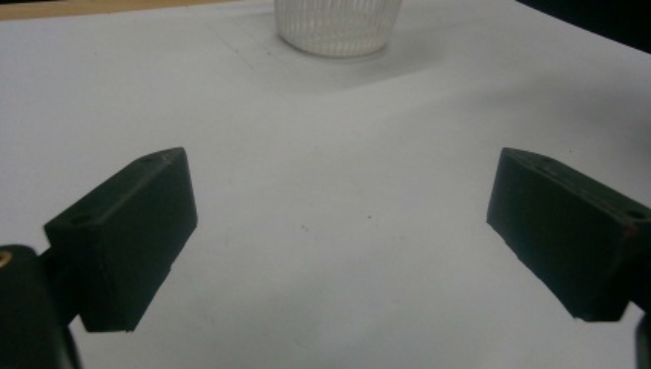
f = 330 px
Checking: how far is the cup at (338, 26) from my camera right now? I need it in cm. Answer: 30.7 centimetres
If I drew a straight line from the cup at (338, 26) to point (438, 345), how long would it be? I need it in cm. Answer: 27.2 centimetres
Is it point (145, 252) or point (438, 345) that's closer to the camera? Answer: point (145, 252)
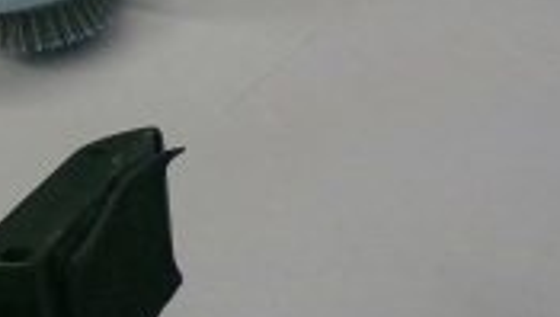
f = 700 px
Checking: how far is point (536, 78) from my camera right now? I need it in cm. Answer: 26.3 centimetres
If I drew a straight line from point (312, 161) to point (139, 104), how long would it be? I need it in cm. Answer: 8.9 centimetres
